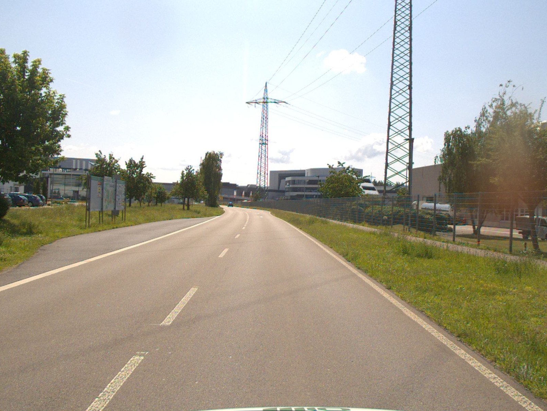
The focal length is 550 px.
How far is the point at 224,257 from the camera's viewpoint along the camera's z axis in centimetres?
1558

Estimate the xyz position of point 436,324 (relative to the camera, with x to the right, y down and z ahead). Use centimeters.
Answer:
(209, 145, 711)

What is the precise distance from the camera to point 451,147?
150ft

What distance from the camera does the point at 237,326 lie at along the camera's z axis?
6986mm

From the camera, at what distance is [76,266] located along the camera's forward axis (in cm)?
1290

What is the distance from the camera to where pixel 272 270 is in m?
12.6

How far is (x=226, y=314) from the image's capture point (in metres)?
7.81

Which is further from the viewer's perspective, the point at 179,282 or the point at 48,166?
the point at 48,166

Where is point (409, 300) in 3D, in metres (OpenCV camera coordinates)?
(2.22, 1.47, 8.98)

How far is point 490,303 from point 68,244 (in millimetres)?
15179

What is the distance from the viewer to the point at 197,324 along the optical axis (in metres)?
6.96

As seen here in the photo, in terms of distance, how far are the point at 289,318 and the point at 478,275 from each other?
5.69 metres

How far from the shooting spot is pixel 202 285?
10.3 metres

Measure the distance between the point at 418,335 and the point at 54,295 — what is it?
589 centimetres

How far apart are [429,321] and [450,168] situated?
42.5m

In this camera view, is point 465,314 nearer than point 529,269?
Yes

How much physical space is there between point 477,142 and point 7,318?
44.6 meters

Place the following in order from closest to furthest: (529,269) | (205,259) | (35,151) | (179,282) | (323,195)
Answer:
1. (179,282)
2. (529,269)
3. (205,259)
4. (35,151)
5. (323,195)

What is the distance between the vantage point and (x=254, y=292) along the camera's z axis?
9.62 metres

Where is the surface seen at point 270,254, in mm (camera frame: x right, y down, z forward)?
(-81, 1409, 16480)

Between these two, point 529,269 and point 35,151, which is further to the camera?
point 35,151

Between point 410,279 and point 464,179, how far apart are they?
36845mm

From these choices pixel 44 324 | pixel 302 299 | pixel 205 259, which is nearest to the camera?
pixel 44 324
